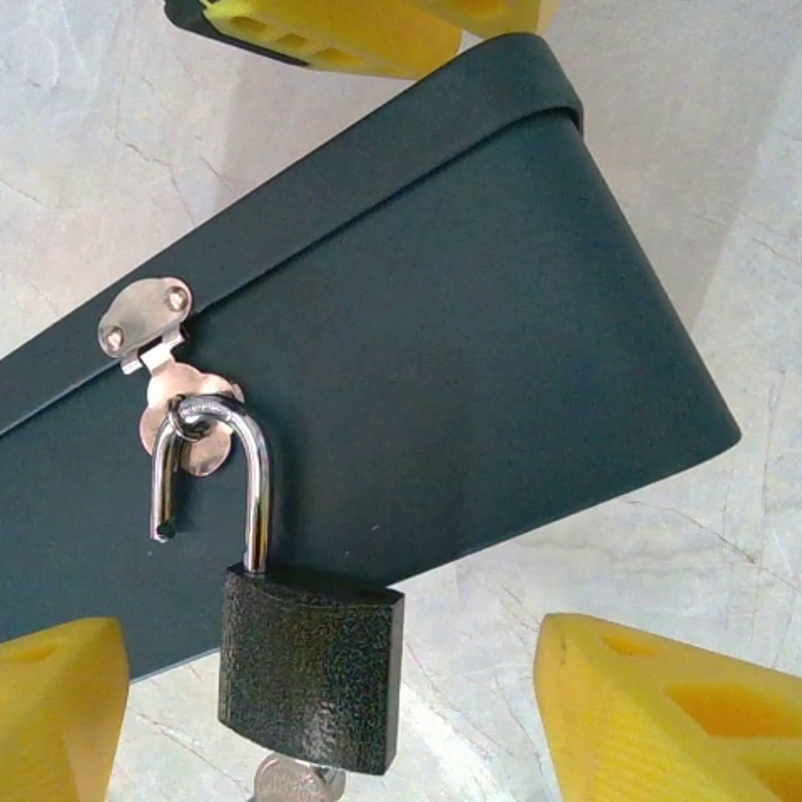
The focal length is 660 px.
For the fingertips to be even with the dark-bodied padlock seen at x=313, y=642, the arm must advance 0.4 in.
